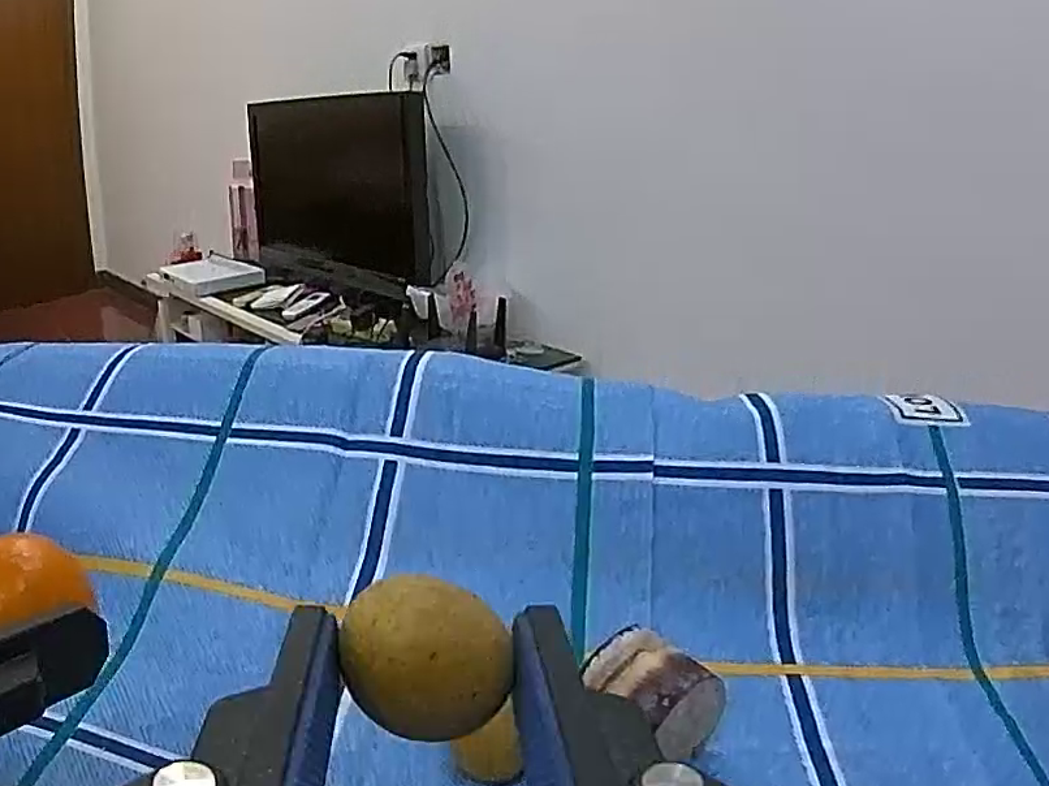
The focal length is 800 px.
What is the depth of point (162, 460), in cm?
33.5
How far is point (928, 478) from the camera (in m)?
0.27
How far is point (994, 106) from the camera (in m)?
0.83
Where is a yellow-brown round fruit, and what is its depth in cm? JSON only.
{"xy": [426, 652], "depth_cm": 10.8}
